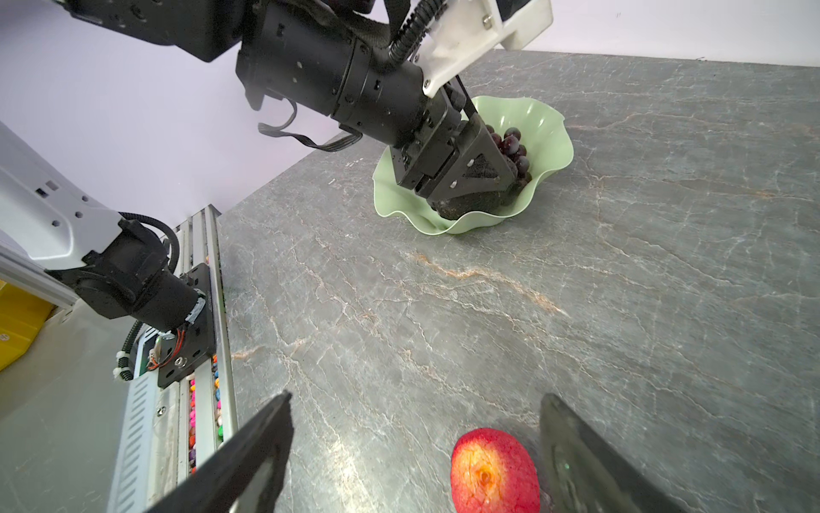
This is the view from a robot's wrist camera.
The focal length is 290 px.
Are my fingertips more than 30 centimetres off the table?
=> no
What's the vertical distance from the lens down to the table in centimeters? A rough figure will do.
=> 25 centimetres
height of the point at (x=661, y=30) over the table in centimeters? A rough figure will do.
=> 2 centimetres
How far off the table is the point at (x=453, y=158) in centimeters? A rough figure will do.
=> 13 centimetres
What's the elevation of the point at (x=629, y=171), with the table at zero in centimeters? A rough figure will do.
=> 0 centimetres
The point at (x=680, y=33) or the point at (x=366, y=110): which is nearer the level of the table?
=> the point at (x=680, y=33)
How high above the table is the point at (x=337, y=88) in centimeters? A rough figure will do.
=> 20 centimetres
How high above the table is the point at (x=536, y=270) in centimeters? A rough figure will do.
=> 0 centimetres
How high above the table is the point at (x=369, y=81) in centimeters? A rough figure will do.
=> 19 centimetres
